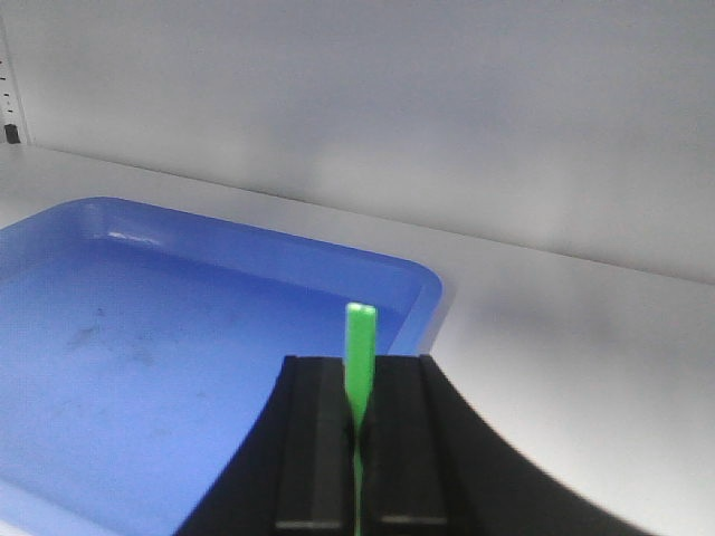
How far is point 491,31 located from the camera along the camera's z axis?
0.443m

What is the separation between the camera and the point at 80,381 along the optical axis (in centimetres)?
31.2

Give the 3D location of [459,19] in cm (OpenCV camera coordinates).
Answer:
(8.2, -18.6, 44.7)

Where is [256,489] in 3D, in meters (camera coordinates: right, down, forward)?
(-0.013, 0.032, 0.073)

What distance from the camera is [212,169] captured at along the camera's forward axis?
1.994 ft

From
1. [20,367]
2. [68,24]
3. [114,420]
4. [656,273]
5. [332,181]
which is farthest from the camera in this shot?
[68,24]

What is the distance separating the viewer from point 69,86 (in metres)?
0.637

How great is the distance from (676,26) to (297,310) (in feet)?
1.099

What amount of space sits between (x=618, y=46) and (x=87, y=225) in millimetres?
440

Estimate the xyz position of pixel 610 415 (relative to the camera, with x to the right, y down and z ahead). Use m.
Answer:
(0.141, 0.093, 0.310)

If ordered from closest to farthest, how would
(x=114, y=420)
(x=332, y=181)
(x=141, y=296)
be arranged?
(x=114, y=420) < (x=141, y=296) < (x=332, y=181)

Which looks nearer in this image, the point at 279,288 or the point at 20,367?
the point at 20,367

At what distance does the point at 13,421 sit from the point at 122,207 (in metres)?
0.217

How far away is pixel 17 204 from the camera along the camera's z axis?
1.746 ft

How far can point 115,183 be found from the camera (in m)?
0.592

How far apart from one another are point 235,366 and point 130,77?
41.0cm

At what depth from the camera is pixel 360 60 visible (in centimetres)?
49.3

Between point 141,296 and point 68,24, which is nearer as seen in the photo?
point 141,296

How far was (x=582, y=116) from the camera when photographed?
441 millimetres

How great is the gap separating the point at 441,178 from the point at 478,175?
3.4cm

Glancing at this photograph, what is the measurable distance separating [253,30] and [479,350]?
363 mm

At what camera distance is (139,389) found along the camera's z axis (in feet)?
1.013

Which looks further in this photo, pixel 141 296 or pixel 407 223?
pixel 407 223
